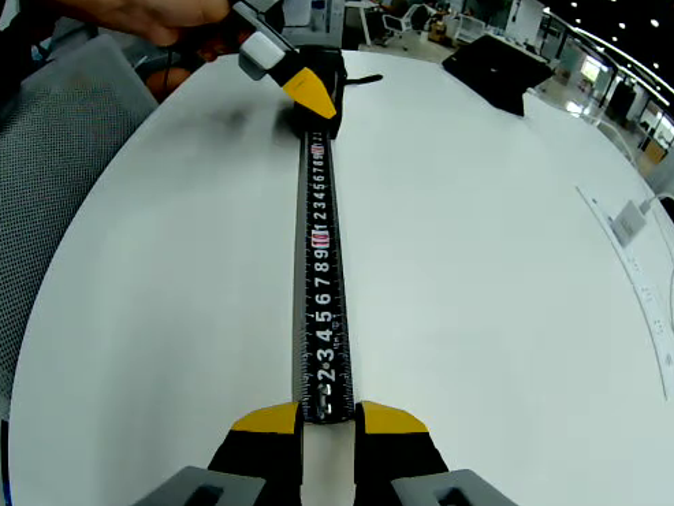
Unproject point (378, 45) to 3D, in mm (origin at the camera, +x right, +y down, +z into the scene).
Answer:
(607, -3001, 3377)

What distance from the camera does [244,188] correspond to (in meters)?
0.216

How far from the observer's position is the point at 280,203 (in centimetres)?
20.8

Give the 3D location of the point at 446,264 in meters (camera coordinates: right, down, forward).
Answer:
(0.074, 0.008, 0.187)

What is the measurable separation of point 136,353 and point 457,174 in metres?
0.295

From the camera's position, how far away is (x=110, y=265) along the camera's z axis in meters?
0.160

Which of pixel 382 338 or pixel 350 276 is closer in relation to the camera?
pixel 382 338

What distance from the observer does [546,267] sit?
19.7 cm

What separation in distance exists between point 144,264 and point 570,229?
388mm

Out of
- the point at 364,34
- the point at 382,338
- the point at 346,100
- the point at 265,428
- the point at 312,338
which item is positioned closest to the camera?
the point at 265,428

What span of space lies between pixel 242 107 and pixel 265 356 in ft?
0.979

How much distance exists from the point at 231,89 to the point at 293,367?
0.385 meters

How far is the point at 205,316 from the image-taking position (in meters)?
0.149

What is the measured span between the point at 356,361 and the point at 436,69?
0.630m

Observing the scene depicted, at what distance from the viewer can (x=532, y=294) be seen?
179 millimetres

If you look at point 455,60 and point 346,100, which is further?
point 455,60

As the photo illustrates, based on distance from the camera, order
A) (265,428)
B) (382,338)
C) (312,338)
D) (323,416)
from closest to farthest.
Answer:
(265,428), (323,416), (312,338), (382,338)

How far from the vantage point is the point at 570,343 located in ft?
0.512

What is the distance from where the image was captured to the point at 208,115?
0.295m

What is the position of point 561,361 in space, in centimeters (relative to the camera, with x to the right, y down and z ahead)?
(15.8, 7.4, 14.7)

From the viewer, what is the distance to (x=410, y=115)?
0.325 meters

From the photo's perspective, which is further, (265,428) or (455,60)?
(455,60)

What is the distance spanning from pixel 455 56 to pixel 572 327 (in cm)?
61.1
